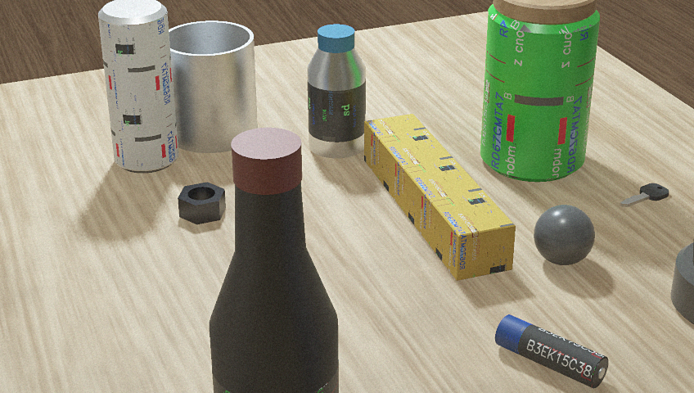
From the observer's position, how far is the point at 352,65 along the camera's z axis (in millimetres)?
968

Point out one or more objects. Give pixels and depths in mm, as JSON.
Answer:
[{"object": "battery", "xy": [552, 350], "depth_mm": 737}]

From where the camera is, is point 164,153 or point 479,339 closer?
point 479,339

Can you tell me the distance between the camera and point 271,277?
1.723 feet

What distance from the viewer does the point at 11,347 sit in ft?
2.531

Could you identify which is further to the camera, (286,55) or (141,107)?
(286,55)

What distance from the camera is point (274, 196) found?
509mm

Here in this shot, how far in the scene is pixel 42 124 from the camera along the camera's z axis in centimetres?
105.7

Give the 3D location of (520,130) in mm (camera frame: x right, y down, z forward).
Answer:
(135, -51, 937)

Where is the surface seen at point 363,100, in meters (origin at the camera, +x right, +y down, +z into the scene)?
(0.014, -0.079, 0.990)

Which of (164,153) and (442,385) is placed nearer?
(442,385)

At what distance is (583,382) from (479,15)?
63.7 centimetres

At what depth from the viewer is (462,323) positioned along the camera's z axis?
792mm

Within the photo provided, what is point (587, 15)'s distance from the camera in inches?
35.53

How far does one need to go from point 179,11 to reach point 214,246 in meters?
2.809

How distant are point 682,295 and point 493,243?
131mm

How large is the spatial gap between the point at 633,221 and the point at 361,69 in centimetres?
24.8

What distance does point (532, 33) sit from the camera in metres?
0.896
